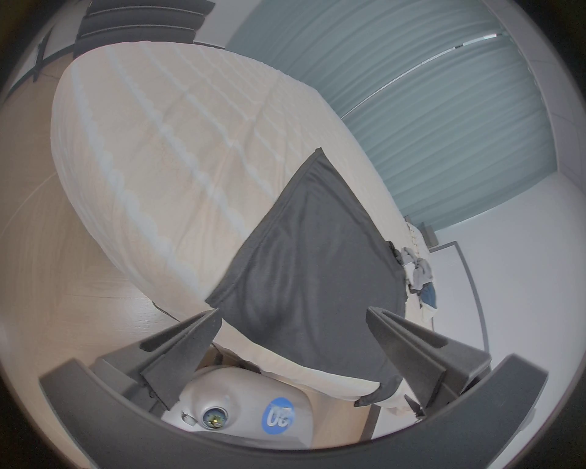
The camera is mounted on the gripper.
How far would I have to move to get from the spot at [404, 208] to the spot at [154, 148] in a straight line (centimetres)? 208.3
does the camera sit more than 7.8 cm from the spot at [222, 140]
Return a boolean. True
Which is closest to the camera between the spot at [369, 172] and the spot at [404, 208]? spot at [369, 172]
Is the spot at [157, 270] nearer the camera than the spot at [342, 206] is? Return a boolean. True
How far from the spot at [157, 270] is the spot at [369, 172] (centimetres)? 101.0
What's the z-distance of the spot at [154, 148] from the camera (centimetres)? 12.1
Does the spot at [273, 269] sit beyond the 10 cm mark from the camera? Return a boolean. True
